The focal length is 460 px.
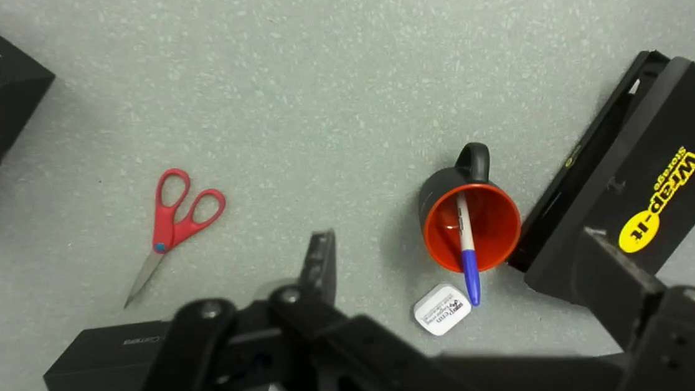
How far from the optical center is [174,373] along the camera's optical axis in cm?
9.0

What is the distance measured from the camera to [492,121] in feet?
1.536

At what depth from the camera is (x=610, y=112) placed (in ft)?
1.472

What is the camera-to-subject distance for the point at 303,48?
1.450 feet

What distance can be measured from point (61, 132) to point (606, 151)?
54.1 cm

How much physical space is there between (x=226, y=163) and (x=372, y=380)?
16.69 inches

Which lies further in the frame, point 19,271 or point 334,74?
point 19,271

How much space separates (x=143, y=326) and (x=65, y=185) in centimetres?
17.7

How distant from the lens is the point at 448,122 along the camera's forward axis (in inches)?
18.43

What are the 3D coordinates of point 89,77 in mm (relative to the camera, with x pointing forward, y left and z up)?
(448, 247, 114)

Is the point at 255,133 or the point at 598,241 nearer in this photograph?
the point at 598,241

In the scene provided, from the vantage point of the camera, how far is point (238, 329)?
11.0 centimetres

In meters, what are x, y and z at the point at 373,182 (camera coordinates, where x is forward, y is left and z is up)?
(0.489, -0.029, 0.014)

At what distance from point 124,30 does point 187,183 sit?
0.156 meters

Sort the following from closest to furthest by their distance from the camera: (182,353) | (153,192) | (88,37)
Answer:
(182,353) → (88,37) → (153,192)

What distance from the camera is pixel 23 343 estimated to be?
0.549 m

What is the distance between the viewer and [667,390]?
0.073 meters
